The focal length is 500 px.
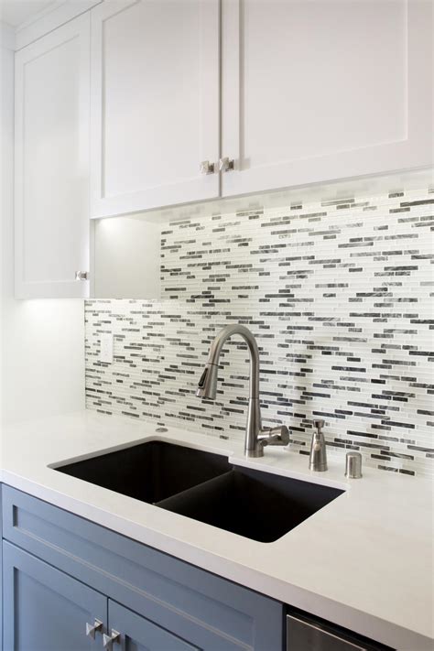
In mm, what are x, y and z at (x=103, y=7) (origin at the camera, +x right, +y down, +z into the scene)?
(-365, -1025, 1618)

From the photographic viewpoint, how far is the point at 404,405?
1.33 m

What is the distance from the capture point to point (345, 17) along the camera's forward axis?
1.09m

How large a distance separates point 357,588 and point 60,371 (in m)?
1.62

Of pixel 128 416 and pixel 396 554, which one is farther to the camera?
pixel 128 416

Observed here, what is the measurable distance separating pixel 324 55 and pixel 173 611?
4.04 ft

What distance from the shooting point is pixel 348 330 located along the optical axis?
142cm

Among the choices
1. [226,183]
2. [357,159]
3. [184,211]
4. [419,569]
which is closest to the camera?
[419,569]

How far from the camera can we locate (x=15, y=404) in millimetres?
2006

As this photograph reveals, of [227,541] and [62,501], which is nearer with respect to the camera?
[227,541]

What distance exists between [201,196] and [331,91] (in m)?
0.41

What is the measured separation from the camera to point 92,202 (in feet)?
5.46

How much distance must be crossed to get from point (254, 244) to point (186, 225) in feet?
1.04

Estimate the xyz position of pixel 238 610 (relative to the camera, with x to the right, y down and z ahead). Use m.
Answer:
(0.04, 0.52, 0.91)

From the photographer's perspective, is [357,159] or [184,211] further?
[184,211]

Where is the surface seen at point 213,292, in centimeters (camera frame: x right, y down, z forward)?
(-1, -12, 176)

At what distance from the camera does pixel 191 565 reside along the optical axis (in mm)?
974

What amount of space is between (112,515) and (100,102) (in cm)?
127

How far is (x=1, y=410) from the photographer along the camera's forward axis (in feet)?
6.43

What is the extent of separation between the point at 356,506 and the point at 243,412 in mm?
596

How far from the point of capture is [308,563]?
895 millimetres

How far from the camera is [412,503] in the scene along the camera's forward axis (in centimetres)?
116

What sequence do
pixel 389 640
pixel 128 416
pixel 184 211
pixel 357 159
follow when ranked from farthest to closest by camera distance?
pixel 128 416 → pixel 184 211 → pixel 357 159 → pixel 389 640
